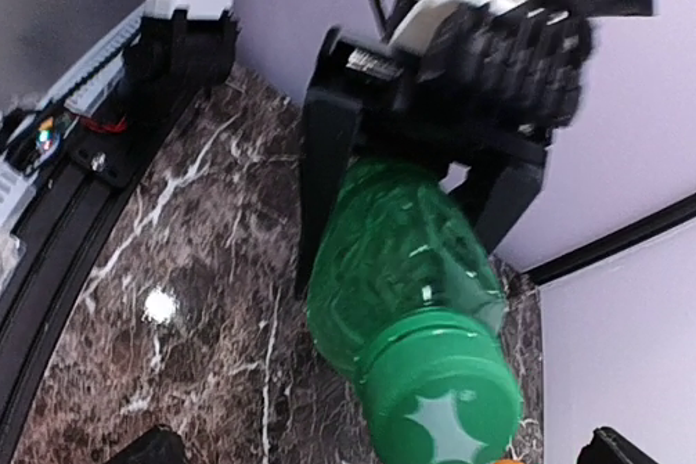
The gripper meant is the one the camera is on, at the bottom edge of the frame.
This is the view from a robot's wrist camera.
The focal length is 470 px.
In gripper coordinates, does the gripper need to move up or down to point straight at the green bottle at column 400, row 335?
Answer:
Shift up.
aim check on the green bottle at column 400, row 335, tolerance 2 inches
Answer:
Yes
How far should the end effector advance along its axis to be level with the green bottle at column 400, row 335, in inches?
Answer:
0.3 inches.
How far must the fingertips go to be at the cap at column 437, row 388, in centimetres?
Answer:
Estimated at 3.2 centimetres.
